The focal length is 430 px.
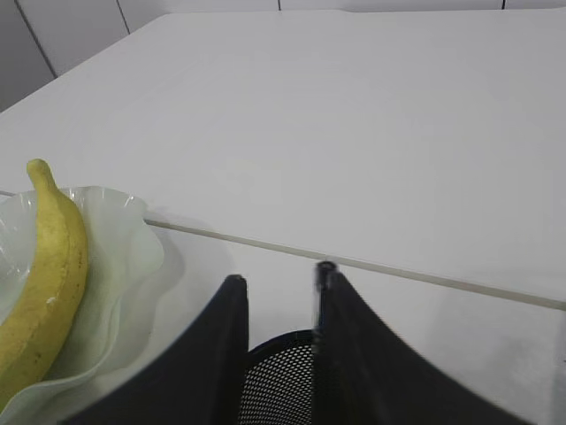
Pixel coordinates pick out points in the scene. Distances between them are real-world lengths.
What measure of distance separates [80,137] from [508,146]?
0.503 meters

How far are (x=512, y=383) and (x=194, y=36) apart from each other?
75.1 centimetres

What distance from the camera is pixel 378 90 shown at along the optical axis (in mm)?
532

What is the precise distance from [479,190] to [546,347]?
0.473ft

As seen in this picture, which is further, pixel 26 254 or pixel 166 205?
pixel 166 205

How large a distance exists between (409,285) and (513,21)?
50.5 centimetres

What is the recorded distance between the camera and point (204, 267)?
13.88 inches

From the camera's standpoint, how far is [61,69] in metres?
1.211

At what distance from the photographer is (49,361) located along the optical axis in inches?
10.98

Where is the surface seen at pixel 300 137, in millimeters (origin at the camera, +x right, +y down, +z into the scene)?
(17, -64, 480)

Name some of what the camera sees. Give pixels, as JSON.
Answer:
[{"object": "thin dark shaft", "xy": [325, 287]}]

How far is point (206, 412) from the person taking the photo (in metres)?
0.063

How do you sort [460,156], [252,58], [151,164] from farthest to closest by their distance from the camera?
[252,58]
[151,164]
[460,156]

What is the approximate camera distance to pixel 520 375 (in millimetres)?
247

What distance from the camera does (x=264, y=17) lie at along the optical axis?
82.3 centimetres

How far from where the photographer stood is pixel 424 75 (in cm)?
54.3

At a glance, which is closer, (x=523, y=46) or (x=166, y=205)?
(x=166, y=205)

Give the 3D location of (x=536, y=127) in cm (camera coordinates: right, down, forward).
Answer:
(24.3, -6.5, 42.2)
